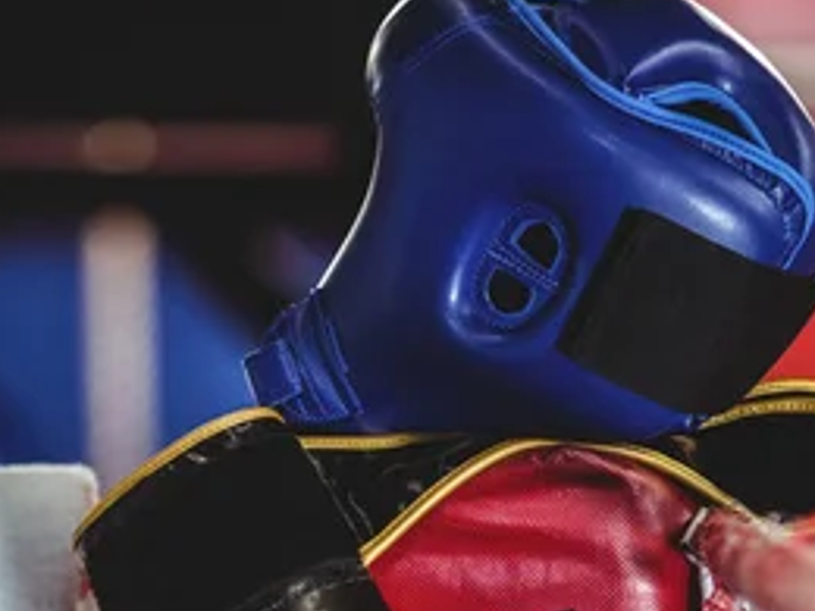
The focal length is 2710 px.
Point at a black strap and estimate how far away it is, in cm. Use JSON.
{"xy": [684, 314], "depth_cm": 126.6}
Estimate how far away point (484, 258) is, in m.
1.277
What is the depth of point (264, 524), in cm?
125.0
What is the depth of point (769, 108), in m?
1.257
